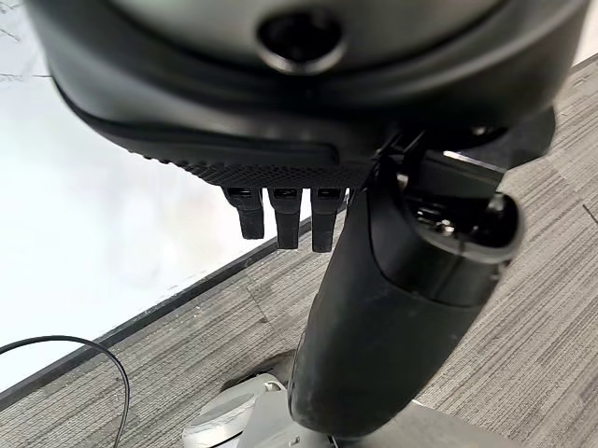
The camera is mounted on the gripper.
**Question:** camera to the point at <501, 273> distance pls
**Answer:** ~2.2 inches

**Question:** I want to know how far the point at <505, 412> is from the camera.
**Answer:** ~24.8 inches

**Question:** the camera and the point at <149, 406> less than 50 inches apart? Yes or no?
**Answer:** yes

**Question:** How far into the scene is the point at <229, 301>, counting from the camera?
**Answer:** ~24.5 inches

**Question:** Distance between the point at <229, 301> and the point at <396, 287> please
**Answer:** ~24.0 inches

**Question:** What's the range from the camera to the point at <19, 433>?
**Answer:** ~19.7 inches

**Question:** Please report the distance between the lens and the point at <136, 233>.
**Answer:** ~16.1 inches

